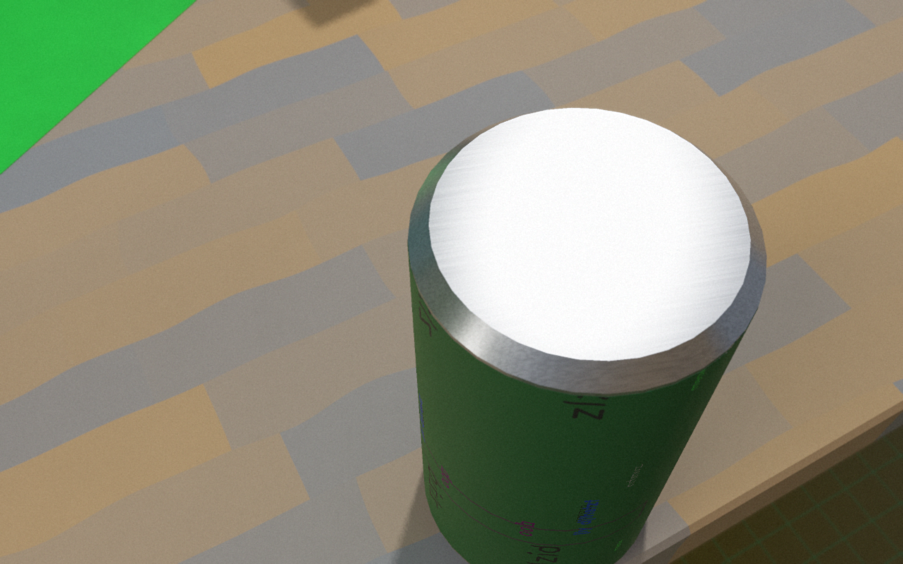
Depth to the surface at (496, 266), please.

154 mm

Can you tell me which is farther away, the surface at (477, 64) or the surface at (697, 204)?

The surface at (477, 64)

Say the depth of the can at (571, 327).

147 mm

